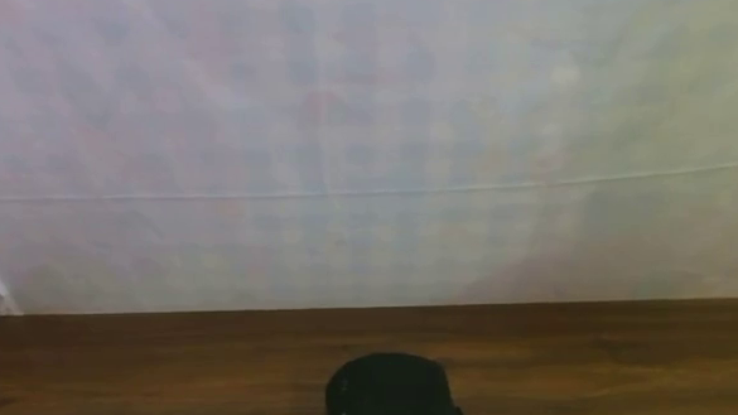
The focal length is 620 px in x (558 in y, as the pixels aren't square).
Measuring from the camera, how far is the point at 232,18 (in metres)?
0.46

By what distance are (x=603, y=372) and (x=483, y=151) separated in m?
0.31

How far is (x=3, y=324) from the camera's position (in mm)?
729

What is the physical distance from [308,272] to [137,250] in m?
0.19

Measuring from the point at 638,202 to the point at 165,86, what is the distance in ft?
1.54

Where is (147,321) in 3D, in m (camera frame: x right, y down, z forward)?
(-0.278, 0.159, 0.742)

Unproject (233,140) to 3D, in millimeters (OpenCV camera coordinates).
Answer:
(-121, -66, 542)

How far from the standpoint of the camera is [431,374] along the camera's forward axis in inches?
21.98

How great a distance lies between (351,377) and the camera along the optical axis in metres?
0.57

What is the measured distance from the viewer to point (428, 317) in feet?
2.51

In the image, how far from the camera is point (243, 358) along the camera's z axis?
2.284 feet

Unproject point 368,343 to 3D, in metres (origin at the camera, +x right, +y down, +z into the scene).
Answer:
(-0.002, 0.178, 0.723)

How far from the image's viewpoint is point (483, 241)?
0.67m

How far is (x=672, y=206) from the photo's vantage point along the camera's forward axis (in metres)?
0.66

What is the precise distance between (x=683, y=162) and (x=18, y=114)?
23.86 inches

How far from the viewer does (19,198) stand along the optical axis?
0.59 m
